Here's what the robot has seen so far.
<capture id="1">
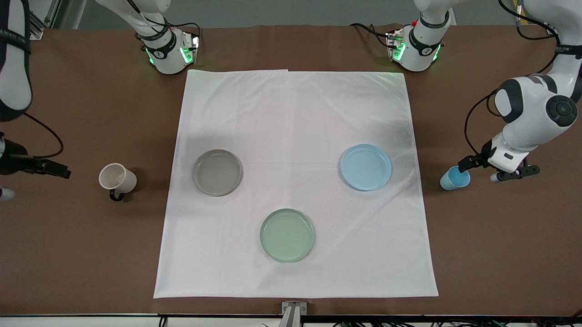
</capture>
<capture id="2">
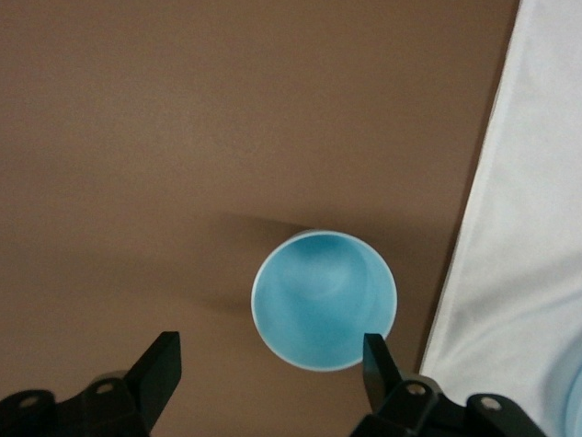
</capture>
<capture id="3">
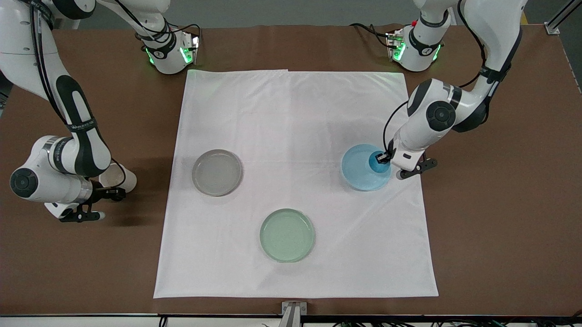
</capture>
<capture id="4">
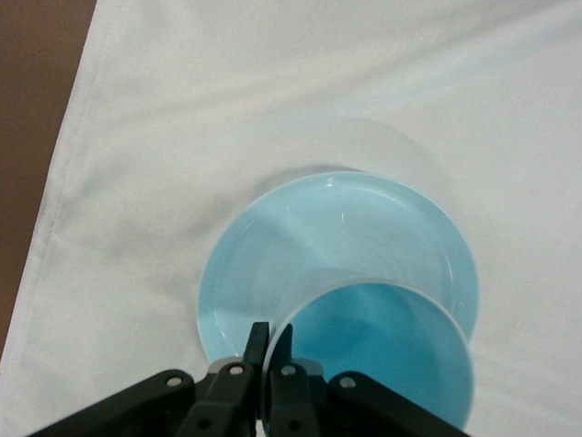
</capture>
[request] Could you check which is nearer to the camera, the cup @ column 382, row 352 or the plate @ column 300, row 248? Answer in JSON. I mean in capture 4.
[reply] {"result": "cup"}
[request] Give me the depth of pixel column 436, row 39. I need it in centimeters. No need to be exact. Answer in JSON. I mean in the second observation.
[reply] {"result_cm": 26}
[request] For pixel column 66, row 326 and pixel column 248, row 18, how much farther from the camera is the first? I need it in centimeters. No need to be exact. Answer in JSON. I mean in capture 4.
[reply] {"result_cm": 4}
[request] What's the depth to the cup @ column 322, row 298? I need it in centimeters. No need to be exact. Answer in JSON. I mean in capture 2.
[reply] {"result_cm": 27}
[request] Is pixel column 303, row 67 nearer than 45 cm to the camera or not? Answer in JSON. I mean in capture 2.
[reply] {"result": true}
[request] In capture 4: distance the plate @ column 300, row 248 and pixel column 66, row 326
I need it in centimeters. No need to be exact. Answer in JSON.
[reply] {"result_cm": 17}
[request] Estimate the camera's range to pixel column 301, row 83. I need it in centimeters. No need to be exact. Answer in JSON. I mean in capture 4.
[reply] {"result_cm": 22}
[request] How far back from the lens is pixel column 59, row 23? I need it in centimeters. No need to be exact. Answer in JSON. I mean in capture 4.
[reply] {"result_cm": 20}
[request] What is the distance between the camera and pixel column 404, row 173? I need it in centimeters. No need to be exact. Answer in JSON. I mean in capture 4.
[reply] {"result_cm": 23}
